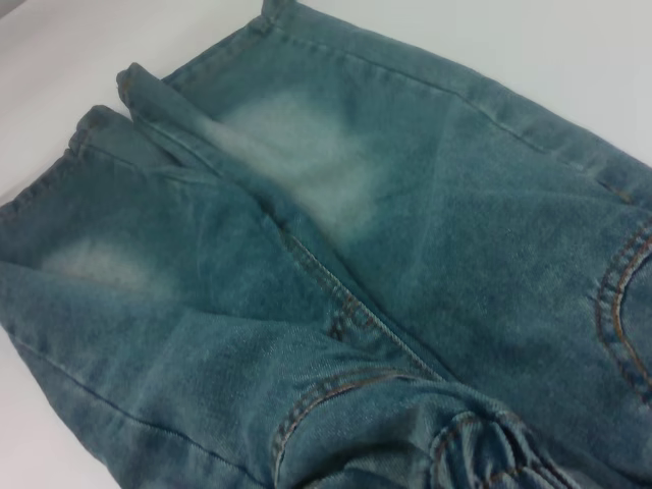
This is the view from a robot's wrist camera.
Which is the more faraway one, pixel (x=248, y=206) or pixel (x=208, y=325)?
Pixel (x=248, y=206) is further away.
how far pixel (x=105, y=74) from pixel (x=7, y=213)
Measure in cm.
I'd say 17.0 centimeters.
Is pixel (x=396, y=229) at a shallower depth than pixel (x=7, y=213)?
yes
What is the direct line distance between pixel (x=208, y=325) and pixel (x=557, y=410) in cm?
Estimated: 16.8 centimeters.
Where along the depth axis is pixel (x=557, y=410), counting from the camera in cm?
Close to 25.7 centimeters.
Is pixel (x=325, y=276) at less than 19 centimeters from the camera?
no
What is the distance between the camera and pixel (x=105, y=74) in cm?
I'd estimate 57.8 centimeters.
